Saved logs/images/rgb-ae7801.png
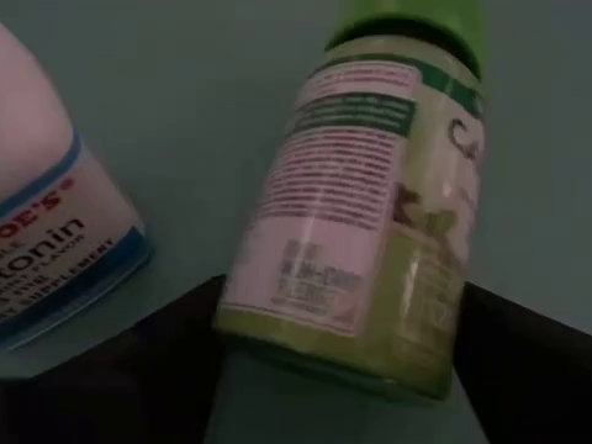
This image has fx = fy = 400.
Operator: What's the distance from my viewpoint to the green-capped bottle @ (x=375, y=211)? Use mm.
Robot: ~69 mm
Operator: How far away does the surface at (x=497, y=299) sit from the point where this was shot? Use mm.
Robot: ~87 mm
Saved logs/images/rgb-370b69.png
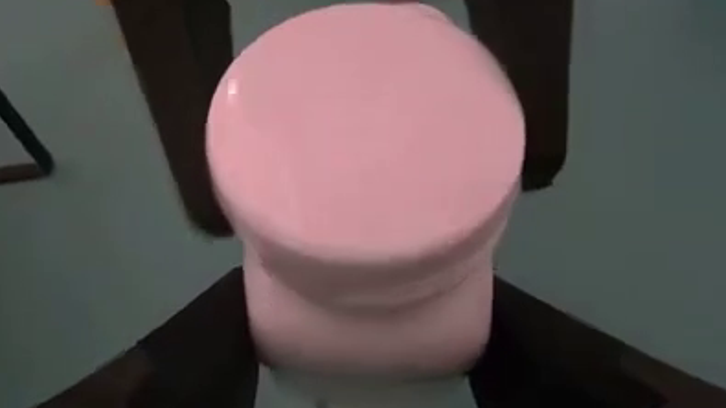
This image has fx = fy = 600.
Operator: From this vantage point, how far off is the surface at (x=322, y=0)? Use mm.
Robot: ~345 mm
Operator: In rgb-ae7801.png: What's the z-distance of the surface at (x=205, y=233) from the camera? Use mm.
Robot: ~114 mm
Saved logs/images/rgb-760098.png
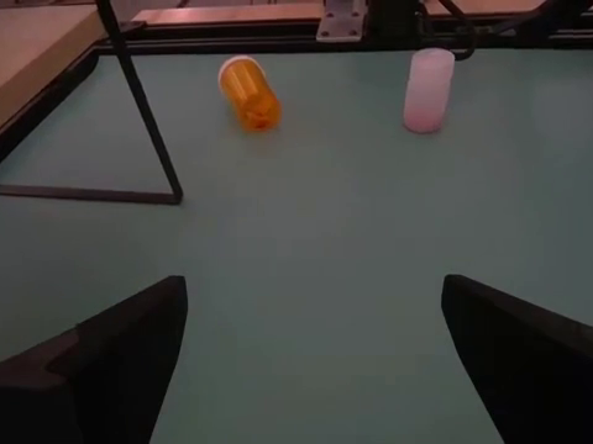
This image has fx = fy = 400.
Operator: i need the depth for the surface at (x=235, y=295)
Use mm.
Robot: ~247 mm
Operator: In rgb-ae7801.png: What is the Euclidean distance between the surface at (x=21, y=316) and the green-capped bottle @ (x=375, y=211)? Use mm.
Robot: ~76 mm
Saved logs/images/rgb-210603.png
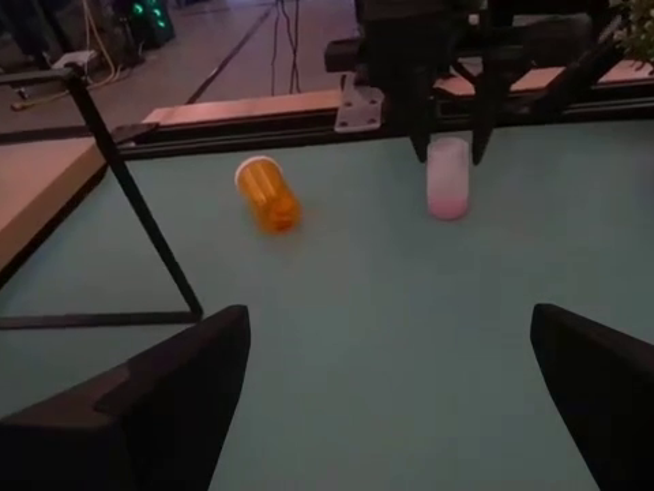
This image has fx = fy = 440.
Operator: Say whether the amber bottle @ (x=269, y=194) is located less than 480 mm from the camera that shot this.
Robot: yep
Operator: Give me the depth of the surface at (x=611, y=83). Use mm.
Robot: ~457 mm
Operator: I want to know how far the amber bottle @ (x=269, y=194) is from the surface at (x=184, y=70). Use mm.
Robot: ~3399 mm
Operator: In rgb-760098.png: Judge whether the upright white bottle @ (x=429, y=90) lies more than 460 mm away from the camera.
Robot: nope
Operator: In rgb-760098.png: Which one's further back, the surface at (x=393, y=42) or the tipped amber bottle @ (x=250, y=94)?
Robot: the surface at (x=393, y=42)
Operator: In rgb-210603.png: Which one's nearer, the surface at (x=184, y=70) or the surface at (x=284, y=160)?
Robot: the surface at (x=284, y=160)
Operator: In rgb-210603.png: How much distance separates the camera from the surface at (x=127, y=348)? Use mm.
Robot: ~314 mm
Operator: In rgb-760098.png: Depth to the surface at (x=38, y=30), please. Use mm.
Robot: ~183 mm
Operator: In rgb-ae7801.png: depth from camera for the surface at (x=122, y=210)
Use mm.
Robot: ~90 mm
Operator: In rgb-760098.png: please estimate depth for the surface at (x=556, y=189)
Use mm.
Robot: ~288 mm
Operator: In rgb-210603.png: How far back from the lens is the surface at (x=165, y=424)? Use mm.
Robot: ~71 mm
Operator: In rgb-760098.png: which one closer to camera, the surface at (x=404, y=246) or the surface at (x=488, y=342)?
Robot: the surface at (x=488, y=342)
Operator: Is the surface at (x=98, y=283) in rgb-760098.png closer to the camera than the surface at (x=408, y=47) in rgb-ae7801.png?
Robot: nope
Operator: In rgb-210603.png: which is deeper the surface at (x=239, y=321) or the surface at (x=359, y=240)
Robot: the surface at (x=359, y=240)
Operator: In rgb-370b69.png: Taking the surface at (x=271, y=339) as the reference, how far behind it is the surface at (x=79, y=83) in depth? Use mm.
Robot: ~244 mm
